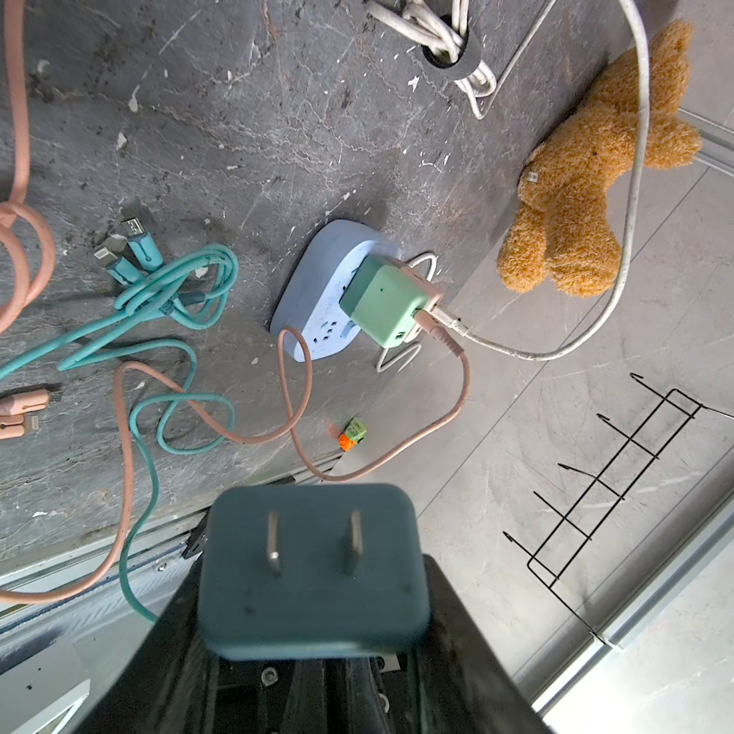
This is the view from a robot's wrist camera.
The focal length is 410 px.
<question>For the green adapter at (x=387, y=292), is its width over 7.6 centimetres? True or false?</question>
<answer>False.</answer>
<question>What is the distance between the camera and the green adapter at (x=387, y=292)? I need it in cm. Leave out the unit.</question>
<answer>26.1</answer>
